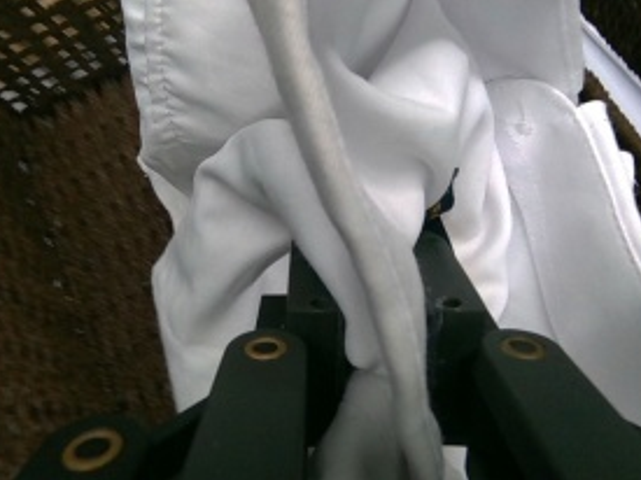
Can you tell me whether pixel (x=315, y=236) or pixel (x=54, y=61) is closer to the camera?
pixel (x=315, y=236)

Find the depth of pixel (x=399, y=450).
approx. 78 millimetres

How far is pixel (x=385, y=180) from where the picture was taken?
approx. 98 millimetres

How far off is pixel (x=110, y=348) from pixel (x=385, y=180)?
approx. 208 millimetres

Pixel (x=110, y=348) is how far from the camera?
approx. 254 millimetres

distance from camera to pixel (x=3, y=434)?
approx. 168 millimetres

